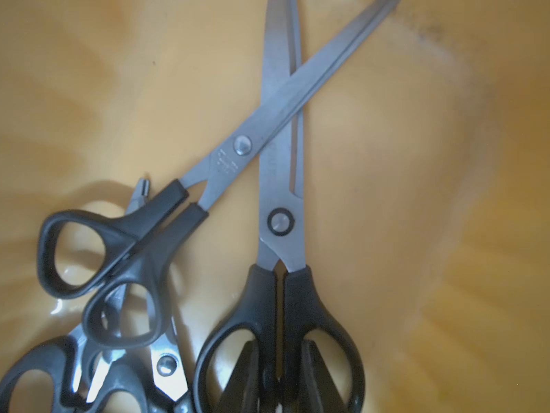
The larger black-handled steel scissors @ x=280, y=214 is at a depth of 96 mm.
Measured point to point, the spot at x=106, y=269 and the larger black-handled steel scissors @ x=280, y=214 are 72 mm apart.
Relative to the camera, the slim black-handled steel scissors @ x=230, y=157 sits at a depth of 96 mm.
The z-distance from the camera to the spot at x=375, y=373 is 101 mm.
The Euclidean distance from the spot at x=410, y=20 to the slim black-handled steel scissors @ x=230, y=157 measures 88 mm.
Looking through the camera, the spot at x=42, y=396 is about 102 mm away.
